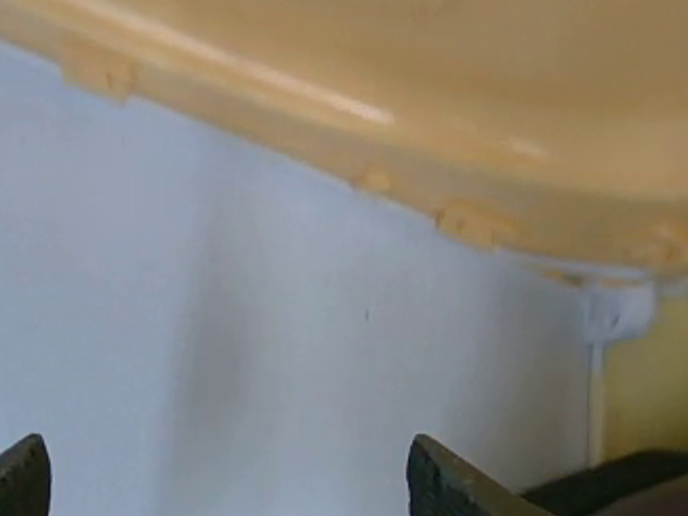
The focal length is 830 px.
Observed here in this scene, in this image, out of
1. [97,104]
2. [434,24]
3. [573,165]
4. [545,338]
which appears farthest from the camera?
[545,338]

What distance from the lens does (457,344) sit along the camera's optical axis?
278 mm

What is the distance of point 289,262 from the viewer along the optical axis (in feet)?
0.879

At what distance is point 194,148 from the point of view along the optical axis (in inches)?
10.50

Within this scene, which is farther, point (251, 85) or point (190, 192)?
point (190, 192)

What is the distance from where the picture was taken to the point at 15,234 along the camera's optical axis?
24.6 centimetres

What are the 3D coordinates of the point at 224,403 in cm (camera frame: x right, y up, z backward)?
(-3.8, -4.6, -25.3)

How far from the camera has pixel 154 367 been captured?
249 millimetres

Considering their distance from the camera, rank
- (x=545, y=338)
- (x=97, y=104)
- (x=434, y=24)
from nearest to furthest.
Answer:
(x=434, y=24) → (x=97, y=104) → (x=545, y=338)

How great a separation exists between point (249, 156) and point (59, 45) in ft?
0.222

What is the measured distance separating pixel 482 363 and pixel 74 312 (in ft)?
0.440

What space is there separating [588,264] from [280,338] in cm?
10.2

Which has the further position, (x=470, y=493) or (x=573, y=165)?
(x=573, y=165)

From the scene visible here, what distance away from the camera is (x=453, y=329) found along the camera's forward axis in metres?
0.279

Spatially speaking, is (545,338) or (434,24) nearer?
(434,24)

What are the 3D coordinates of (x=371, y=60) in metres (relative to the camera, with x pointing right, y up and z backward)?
(0.006, 0.051, -0.223)

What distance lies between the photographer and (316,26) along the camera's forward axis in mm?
215

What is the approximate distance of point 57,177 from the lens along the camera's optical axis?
9.95 inches

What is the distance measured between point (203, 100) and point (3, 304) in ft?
0.287

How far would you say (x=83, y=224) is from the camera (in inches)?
9.92

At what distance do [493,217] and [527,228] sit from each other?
1.1cm

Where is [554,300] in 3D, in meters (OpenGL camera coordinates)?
(0.071, -0.015, -0.290)

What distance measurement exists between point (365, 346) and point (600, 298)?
0.280 ft
